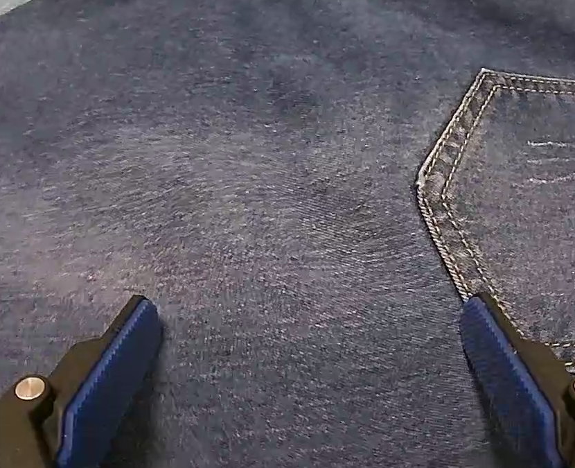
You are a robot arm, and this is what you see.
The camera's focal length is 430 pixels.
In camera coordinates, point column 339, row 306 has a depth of 12.0 centimetres.
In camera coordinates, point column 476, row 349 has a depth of 10.1 centimetres.
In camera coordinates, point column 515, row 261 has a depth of 12.0 centimetres.
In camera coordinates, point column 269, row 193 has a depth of 13.9 centimetres.
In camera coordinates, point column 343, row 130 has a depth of 14.7 centimetres.
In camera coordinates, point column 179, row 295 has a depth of 12.5 centimetres.
